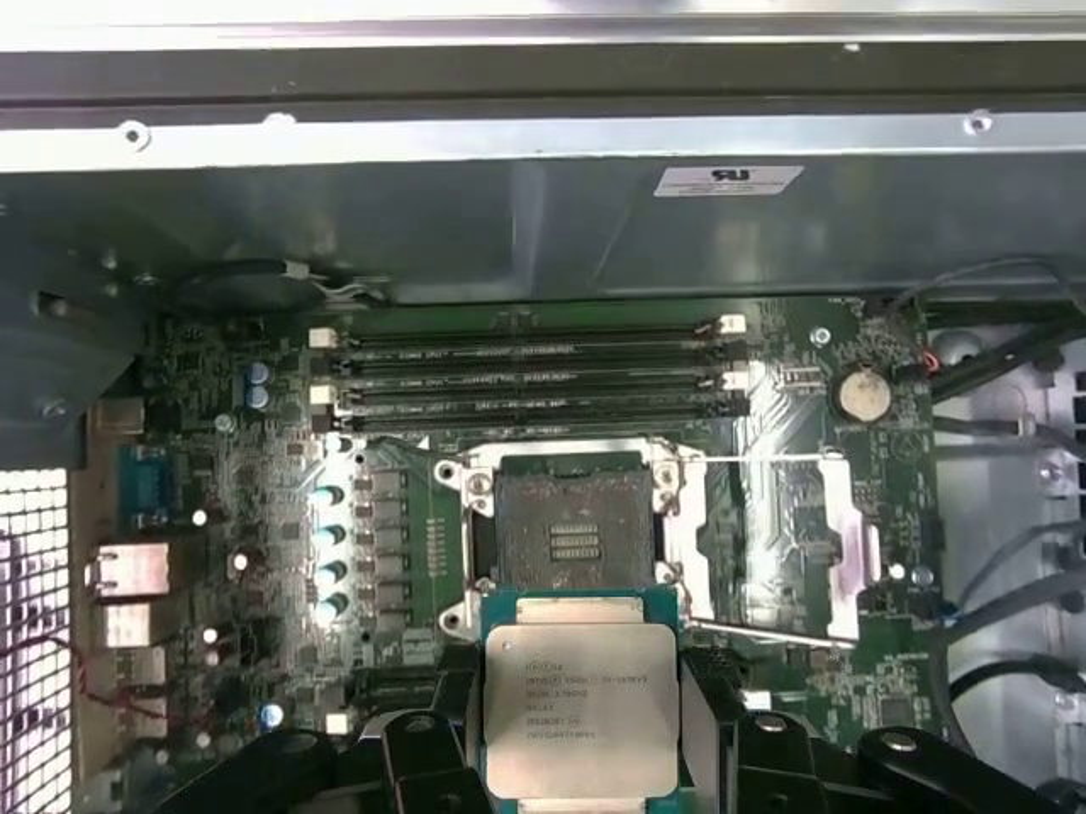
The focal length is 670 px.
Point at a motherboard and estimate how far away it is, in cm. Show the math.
Location: (336, 475)
Edge pixels: (99, 560), (933, 500)
Span in the image = sqrt((933 - 99)^2 + (560 - 500)^2) = 836 px
Actual span ≈ 30.4 cm
Depth = focal length * actual span / span in the image = 670 * 30.4 / 836 = 24.4 cm
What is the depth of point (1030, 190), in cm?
14.4
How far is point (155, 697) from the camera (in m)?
0.23
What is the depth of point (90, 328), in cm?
18.3
